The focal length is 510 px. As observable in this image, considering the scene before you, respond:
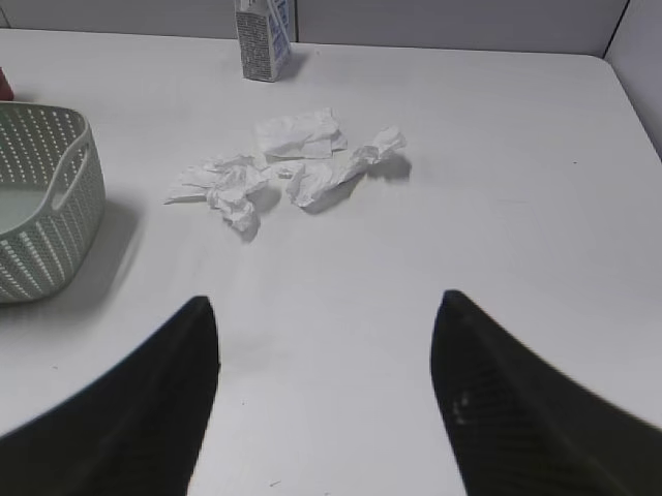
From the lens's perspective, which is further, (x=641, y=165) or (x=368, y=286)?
(x=641, y=165)

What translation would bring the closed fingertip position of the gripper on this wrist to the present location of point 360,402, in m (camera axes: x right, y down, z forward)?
(0.019, 0.091, 0.221)

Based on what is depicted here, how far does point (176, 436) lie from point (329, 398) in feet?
0.877

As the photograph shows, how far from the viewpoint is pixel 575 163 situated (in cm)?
48.8

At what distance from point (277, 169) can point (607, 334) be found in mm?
311

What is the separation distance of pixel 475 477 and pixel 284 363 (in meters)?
0.279

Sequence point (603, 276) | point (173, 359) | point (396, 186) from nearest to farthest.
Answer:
1. point (173, 359)
2. point (603, 276)
3. point (396, 186)

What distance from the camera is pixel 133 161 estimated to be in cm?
51.3

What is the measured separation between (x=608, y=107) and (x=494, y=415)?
55.3 cm

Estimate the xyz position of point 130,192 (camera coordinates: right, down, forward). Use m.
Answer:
(-0.192, -0.035, 0.483)

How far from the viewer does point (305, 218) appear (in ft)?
1.494

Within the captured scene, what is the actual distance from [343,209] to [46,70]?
1.444 feet

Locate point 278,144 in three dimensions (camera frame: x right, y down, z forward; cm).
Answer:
(-5.5, -8.6, 50.9)

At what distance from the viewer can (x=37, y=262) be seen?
365mm

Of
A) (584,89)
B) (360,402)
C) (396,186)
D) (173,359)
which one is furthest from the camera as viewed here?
(584,89)

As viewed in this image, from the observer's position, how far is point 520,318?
0.380 meters

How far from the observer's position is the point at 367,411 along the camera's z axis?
338 mm

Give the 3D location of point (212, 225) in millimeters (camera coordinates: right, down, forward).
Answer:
(-108, -3, 453)

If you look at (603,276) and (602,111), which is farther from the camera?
(602,111)

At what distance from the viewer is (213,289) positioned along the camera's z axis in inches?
16.04

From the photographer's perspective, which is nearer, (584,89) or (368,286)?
(368,286)

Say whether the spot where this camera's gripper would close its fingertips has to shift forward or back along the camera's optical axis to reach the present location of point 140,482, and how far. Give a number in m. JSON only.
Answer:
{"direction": "back", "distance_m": 0.048}

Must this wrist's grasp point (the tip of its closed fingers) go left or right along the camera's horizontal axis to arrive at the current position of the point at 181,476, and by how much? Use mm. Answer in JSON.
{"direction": "left", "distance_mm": 27}

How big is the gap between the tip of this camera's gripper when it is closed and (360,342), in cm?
25.8

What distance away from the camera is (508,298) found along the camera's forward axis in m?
0.392

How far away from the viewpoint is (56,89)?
60.3 centimetres

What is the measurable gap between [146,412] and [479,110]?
532 mm
